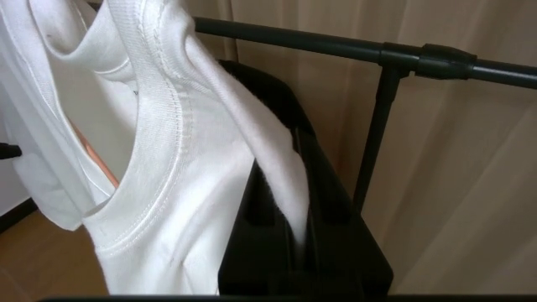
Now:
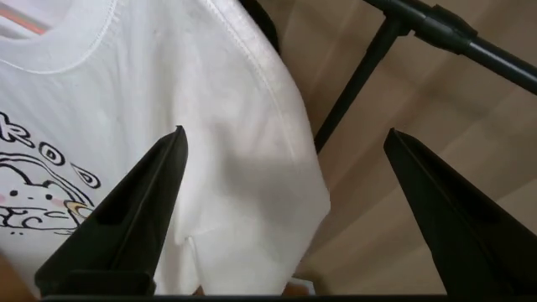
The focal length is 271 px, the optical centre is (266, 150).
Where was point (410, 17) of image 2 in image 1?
[404, 62]
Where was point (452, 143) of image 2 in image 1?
[511, 137]
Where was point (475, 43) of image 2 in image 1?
[477, 66]
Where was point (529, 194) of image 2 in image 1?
out of view
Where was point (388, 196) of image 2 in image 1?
[463, 206]
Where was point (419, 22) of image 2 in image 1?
[414, 64]
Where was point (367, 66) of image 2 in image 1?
[383, 109]
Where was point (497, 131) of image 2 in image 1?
out of view
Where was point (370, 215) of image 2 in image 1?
[450, 230]
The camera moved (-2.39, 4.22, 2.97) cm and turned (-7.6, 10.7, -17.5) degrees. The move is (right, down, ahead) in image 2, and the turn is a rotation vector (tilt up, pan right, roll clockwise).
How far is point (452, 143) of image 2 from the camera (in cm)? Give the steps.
Same point in image 1: (511, 137)
Lens distortion: small
Without the rotation = (511, 137) rotated by (7.6, -10.7, 17.5) degrees = (431, 163)
Parallax in x = 431 − 452 = -21 px
Pixels from centre = 431 − 266 = 165 px
Depth = (focal length × move right − pixels from centre × move ahead) / parallax = (271 × (-2.39) − 165 × 2.97) / (-21) = (-647.69 − 490.05) / (-21) = -1137.74 / (-21) = 54.2 cm
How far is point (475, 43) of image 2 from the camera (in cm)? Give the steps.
Same point in image 1: (477, 66)
Lens distortion: small
Without the rotation = (477, 66) rotated by (7.6, -10.7, 17.5) degrees = (429, 94)
Parallax in y = 94 − 43 = 51 px
Pixels from centre = 94 − 150 = -56 px
Depth = (focal length × move down − pixels from centre × move ahead) / parallax = (271 × 4.22 − (-56) × 2.97) / 51 = (1143.62 − (-166.32)) / 51 = 1309.94 / 51 = 25.7 cm
